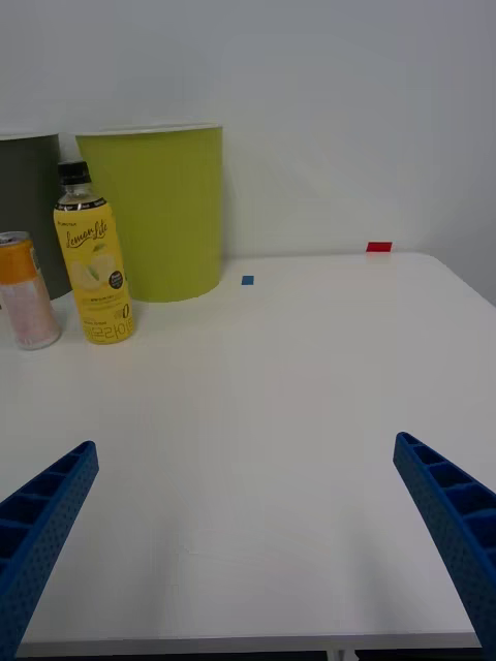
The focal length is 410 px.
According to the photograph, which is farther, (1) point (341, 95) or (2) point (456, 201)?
(2) point (456, 201)

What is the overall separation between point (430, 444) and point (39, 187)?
0.563 meters

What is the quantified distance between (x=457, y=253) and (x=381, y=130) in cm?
27.5

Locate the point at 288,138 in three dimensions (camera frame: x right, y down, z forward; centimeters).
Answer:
(6.8, -31.0, 64.8)

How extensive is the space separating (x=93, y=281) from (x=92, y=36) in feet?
1.273

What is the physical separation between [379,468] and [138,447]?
7.77 inches

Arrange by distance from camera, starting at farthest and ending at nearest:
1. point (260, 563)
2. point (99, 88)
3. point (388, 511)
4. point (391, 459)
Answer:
point (99, 88) > point (391, 459) > point (388, 511) > point (260, 563)

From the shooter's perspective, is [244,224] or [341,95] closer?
[341,95]

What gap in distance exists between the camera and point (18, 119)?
0.630m

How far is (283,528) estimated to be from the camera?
0.273 meters

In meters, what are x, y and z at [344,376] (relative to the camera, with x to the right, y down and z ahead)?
(0.102, 0.047, 0.420)

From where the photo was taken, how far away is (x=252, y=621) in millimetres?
224

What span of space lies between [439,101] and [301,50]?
9.03 inches

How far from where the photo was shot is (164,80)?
0.604m

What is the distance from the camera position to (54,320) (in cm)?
50.4

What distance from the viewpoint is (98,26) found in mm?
568

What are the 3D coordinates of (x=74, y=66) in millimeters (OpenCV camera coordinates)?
(-254, -392, 593)

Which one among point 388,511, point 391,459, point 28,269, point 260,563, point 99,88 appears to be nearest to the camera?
point 260,563

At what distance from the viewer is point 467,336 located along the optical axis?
18.93 inches

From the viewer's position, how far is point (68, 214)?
41.9cm

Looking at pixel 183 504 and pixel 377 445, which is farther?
pixel 377 445

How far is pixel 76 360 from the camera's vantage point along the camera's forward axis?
468mm

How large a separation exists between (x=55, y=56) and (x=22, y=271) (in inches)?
14.36
